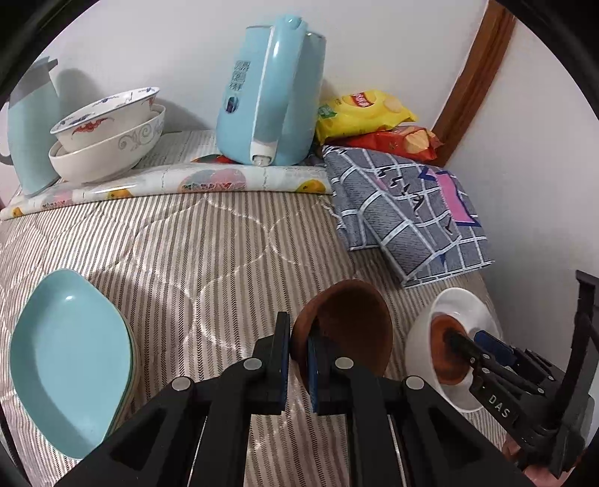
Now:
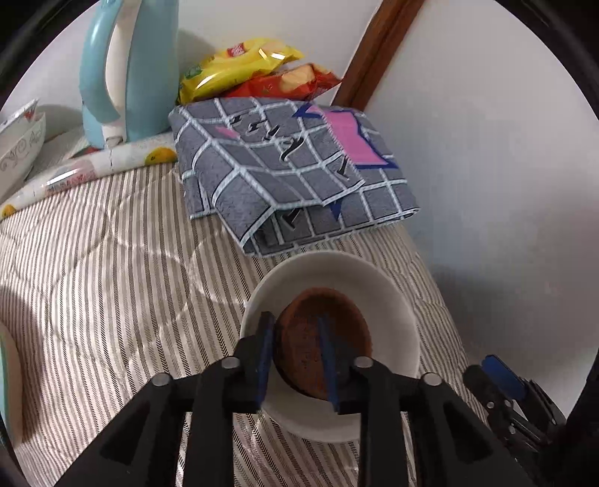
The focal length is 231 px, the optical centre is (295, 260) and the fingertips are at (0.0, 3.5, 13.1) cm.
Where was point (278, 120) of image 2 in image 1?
[409, 179]
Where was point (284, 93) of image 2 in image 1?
[408, 154]
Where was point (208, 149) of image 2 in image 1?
[379, 198]
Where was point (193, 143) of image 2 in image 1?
[357, 187]
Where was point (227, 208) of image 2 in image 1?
[398, 249]
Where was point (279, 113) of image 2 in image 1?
[409, 173]
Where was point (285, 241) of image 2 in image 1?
[417, 278]
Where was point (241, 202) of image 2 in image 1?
[411, 247]
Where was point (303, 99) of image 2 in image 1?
[422, 162]
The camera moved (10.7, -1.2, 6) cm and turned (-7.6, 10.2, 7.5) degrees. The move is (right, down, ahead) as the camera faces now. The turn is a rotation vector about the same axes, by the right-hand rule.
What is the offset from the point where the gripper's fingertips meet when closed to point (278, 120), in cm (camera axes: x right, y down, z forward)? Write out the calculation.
Match in image 1: (409, 179)
Lens distortion: too large to triangulate
Depth by eye ≈ 21.8 cm
Right of the camera ≈ -1.9 cm
Down from the camera ≈ -15.3 cm
Offset = (right, down, depth) − fingertips = (-1.9, -15.3, 21.8) − (0.0, 3.5, 13.1) = (-1.9, -18.8, 8.7) cm
Between the fingers? no
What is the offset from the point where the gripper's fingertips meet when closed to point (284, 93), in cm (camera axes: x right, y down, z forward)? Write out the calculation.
Match in image 1: (408, 154)
Lens distortion: too large to triangulate
Depth by eye ≈ 22.5 cm
Right of the camera ≈ -1.3 cm
Down from the camera ≈ -20.2 cm
Offset = (right, down, depth) − fingertips = (-1.3, -20.2, 22.5) − (0.0, 3.5, 13.1) = (-1.3, -23.7, 9.4) cm
Between the fingers? no
